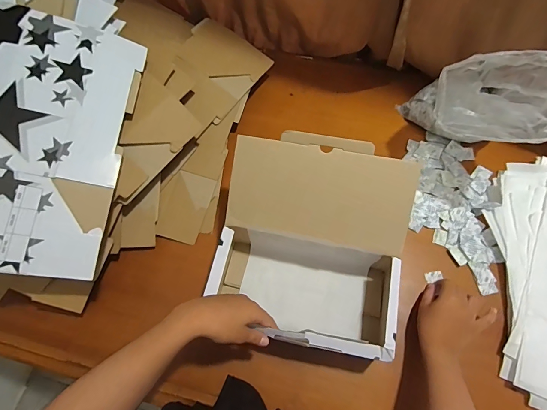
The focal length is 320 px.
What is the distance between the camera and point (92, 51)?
0.544 meters

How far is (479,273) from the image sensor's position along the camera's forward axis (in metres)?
0.558

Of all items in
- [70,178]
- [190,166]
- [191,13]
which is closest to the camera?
[70,178]

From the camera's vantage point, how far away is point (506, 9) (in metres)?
0.534

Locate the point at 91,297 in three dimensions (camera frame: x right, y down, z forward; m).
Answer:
(-0.324, 0.165, 0.574)

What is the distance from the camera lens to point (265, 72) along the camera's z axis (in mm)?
716

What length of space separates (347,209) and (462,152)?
324mm

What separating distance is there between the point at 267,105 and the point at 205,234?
31.4 cm

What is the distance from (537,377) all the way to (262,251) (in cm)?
46.1

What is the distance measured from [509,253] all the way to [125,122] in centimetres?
69.3

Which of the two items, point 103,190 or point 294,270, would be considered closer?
point 103,190

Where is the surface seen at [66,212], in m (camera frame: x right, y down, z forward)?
(-0.309, 0.012, 0.482)

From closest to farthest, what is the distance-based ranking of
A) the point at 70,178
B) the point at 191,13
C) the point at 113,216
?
the point at 70,178, the point at 113,216, the point at 191,13

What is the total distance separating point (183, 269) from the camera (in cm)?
60.5

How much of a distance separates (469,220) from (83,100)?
0.701m

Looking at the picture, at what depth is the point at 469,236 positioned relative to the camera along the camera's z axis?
22.76 inches

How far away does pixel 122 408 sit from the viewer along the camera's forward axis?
331 millimetres

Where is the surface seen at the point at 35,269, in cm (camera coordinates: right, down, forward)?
(-33.7, 9.2, 45.8)

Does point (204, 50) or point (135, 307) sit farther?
point (204, 50)

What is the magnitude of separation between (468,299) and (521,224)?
17.9cm

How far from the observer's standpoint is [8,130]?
0.475 meters

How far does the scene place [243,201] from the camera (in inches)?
20.37
